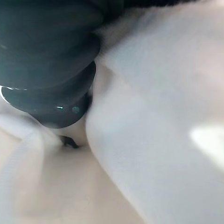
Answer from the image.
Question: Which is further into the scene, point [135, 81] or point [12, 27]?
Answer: Point [135, 81]

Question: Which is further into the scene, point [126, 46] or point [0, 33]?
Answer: Point [126, 46]

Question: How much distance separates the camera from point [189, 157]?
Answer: Roughly 0.055 m

